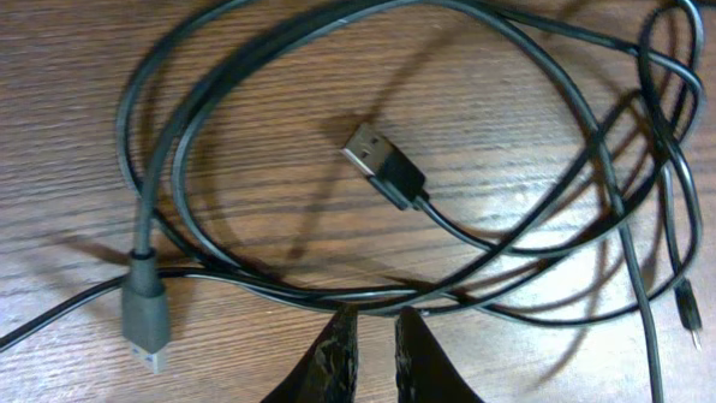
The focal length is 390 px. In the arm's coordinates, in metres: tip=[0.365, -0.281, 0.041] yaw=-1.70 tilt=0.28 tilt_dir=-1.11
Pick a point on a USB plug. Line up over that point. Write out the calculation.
USB plug: pixel (393, 175)
Where the gripper would land: (351, 241)
Gap right in the picture ≈ 0.013 m
Gap up in the picture ≈ 0.027 m
Picture right, in the arm's axes = (cos(yaw), sin(yaw)) = (cos(-1.70), sin(-1.70)) = (-0.129, -0.992)
Picture up, in the arm's axes = (-sin(yaw), cos(yaw)) = (0.992, -0.129)
Move = gap right × picture right + gap up × picture up = 0.013 × (-0.129, -0.992) + 0.027 × (0.992, -0.129) = (0.025, -0.016) m
Goal = tip + move = (0.365, -0.281) + (0.025, -0.016) = (0.390, -0.297) m
Distance to move = √(0.025² + (-0.016)²) = 0.030 m
Lined up before moving (within 0.02 m)? 0.030 ≥ 0.02, so no
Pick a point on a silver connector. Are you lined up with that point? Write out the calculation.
Silver connector: pixel (367, 149)
Where the gripper would land: (351, 241)
Gap right in the picture ≈ 0.006 m
Gap up in the picture ≈ 0.034 m
Picture right, in the arm's axes = (cos(yaw), sin(yaw)) = (cos(-1.70), sin(-1.70)) = (-0.129, -0.992)
Picture up, in the arm's axes = (-sin(yaw), cos(yaw)) = (0.992, -0.129)
Move = gap right × picture right + gap up × picture up = 0.006 × (-0.129, -0.992) + 0.034 × (0.992, -0.129) = (0.033, -0.010) m
Goal = tip + move = (0.365, -0.281) + (0.033, -0.010) = (0.398, -0.291) m
Distance to move = √(0.033² + (-0.010)²) = 0.034 m
Lined up (within 0.02 m)? 0.034 ≥ 0.02, so no
